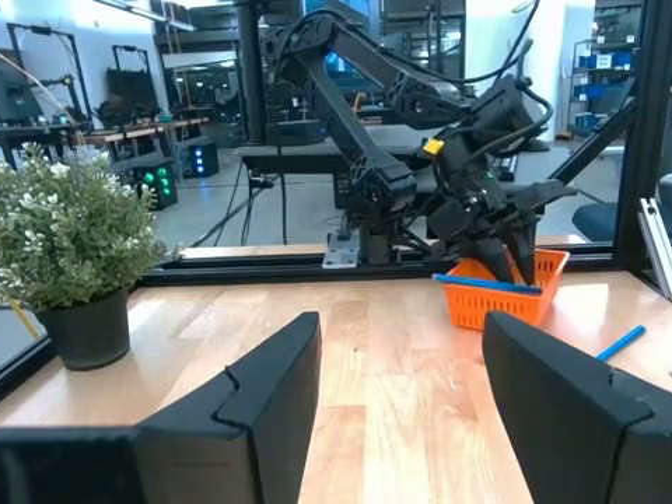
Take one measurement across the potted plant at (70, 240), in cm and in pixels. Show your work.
True size: about 14.2 cm
Edges: (26, 307), (113, 176)
Size in the image = sqrt((113 - 26)^2 + (307 - 176)^2) = 157 px
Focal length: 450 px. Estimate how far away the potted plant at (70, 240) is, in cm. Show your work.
Distance from the camera = focal length * true size / size in the image = 450 * 14.2 / 157 = 40.7 cm
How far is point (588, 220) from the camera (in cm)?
188.6
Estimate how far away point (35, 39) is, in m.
3.834
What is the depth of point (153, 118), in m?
4.492
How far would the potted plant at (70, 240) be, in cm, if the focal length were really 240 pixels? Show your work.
Distance from the camera = focal length * true size / size in the image = 240 * 14.2 / 157 = 21.7 cm
